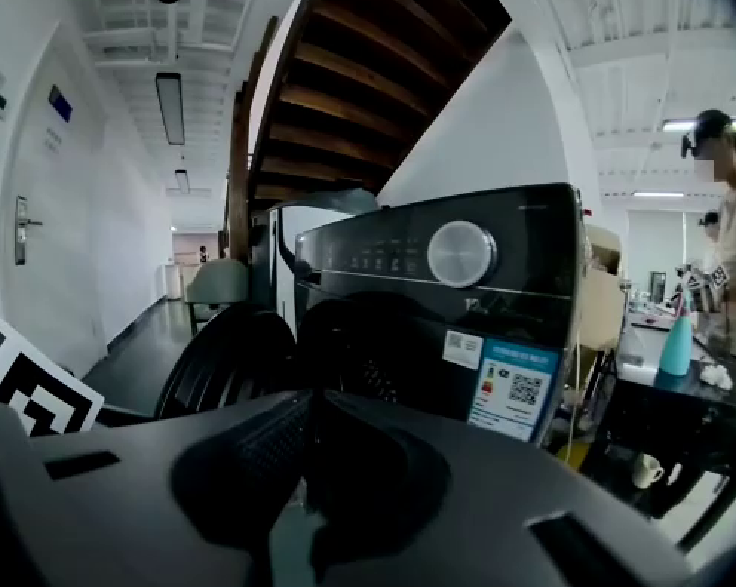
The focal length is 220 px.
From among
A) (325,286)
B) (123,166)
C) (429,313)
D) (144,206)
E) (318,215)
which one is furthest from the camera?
(144,206)

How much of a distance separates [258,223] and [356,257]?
0.925 meters

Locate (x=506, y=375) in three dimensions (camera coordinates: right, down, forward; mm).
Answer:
(132, 77, 197)

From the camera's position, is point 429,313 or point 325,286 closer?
point 429,313

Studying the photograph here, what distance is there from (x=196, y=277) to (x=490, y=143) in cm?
216.3

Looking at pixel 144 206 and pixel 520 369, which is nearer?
pixel 520 369

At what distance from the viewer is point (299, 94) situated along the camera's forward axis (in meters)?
1.059

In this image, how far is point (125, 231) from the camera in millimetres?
1547

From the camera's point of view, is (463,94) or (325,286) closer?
(325,286)

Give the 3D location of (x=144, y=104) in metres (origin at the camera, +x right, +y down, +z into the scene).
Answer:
(-2.216, -2.018, 1.135)

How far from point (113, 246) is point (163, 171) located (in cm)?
247.6

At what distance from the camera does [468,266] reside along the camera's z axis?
0.206 metres

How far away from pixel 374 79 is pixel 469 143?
827mm

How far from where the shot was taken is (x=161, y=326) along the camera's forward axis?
77.21 inches

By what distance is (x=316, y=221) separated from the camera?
0.825 metres

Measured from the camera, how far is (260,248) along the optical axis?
41.04 inches

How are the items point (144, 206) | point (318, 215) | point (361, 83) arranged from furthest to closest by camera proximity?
point (144, 206)
point (361, 83)
point (318, 215)

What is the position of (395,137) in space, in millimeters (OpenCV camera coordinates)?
(273, -1277, 1632)

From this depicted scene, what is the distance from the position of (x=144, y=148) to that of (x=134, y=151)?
0.515m

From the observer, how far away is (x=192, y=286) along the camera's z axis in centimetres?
108.0

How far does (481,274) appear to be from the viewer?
198 mm

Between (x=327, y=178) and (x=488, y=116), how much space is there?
1.364m

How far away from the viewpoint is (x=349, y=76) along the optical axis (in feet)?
3.418
